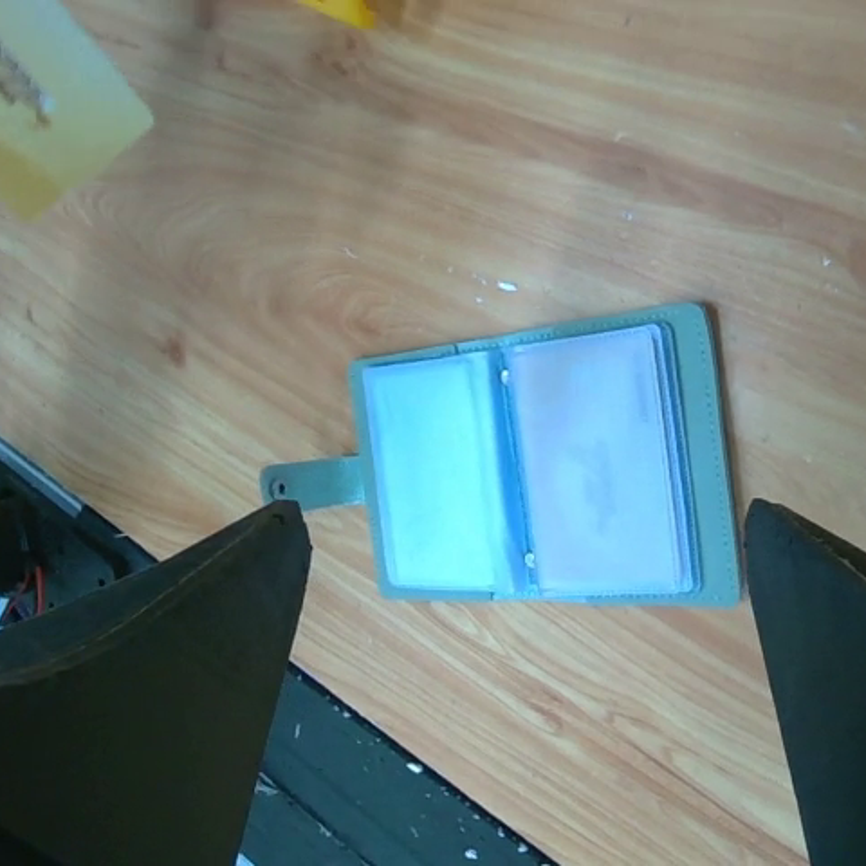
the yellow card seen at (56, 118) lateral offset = 14.3cm to the left
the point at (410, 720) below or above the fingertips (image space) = below
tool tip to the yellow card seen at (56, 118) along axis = 14.0cm
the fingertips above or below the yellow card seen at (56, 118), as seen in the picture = below
